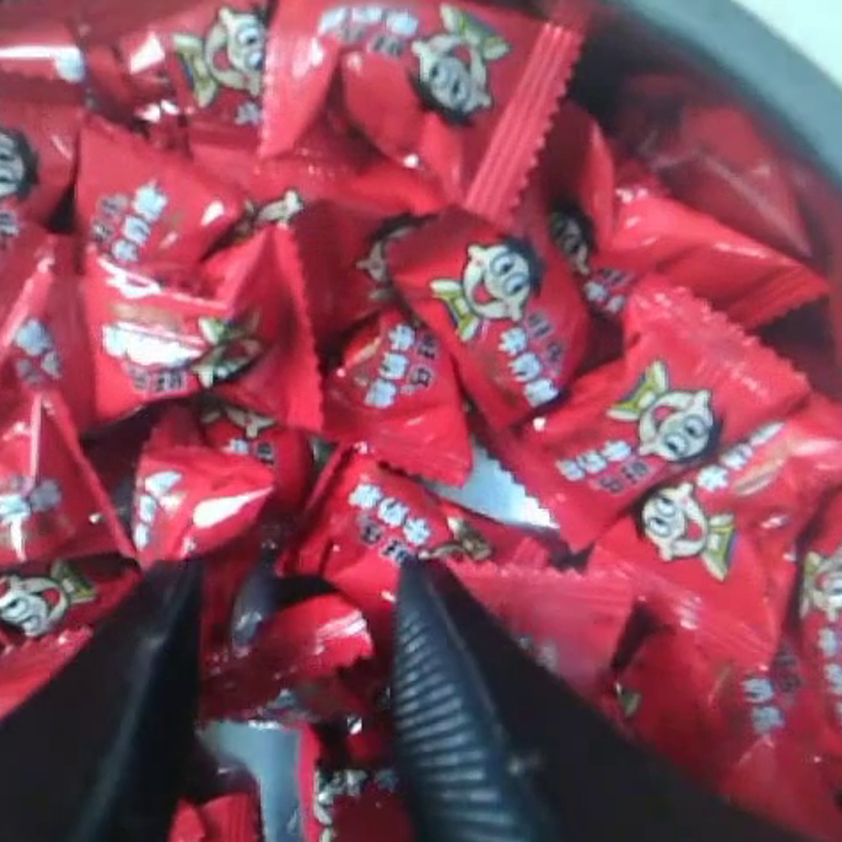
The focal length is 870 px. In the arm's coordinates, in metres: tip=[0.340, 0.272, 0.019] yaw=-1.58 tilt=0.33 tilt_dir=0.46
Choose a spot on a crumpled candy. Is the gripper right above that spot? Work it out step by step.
Crumpled candy: pixel (300, 624)
Where the gripper would land: (306, 600)
Offset right in the image: about 0.000 m
Offset up in the image: about -0.004 m
Image right, in the arm's axes = (cos(yaw), sin(yaw)) = (cos(-1.58), sin(-1.58)) = (-0.009, -1.000)
Image up, in the arm's axes = (-sin(yaw), cos(yaw)) = (1.000, -0.009)
Move = offset right * image right + offset up * image up = 0.000 * (-0.009, -1.000) + (-0.004) * (1.000, -0.009) = (-0.004, 0.000) m
Goal = tip + move = (0.340, 0.272) + (-0.004, 0.000) = (0.336, 0.272) m
Distance to move = sqrt((-0.004)^2 + 0.000^2) = 0.004 m
Lined up (within 0.02 m)? 0.004 < 0.02, so yes
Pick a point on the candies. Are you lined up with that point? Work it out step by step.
Candies: pixel (199, 339)
Where the gripper would land: (306, 600)
Offset right in the image: about -0.014 m
Offset up in the image: about 0.038 m
Image right, in the arm's axes = (cos(yaw), sin(yaw)) = (cos(-1.58), sin(-1.58)) = (-0.009, -1.000)
Image up, in the arm's axes = (-sin(yaw), cos(yaw)) = (1.000, -0.009)
Move = offset right * image right + offset up * image up = -0.014 * (-0.009, -1.000) + 0.038 * (1.000, -0.009) = (0.038, 0.014) m
Goal = tip + move = (0.340, 0.272) + (0.038, 0.014) = (0.378, 0.286) m
Distance to move = sqrt(0.038^2 + 0.014^2) = 0.040 m
Lined up (within 0.02 m)? 0.040 >= 0.02, so no
